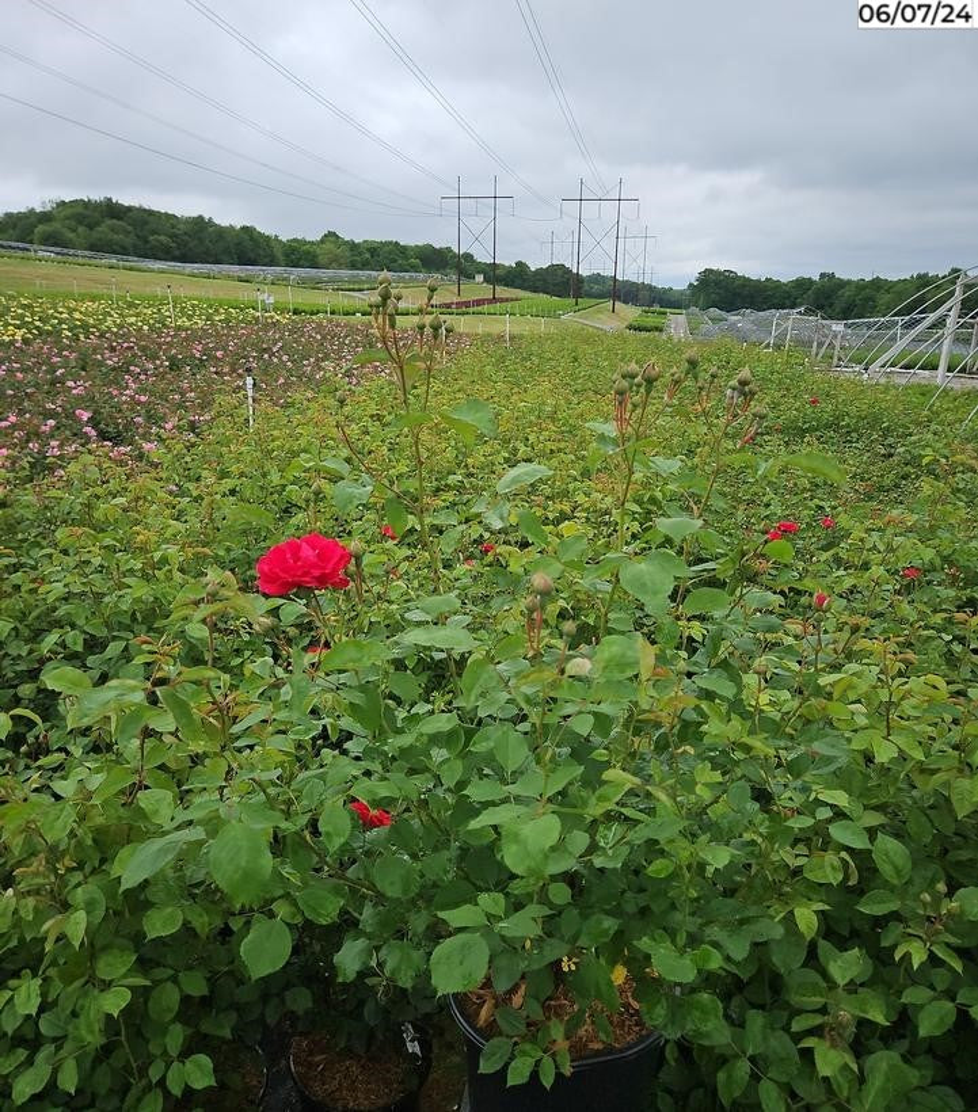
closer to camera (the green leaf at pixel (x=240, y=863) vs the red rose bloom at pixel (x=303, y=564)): The green leaf
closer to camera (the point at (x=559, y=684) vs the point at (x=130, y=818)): The point at (x=559, y=684)
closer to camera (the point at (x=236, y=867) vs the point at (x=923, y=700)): The point at (x=236, y=867)
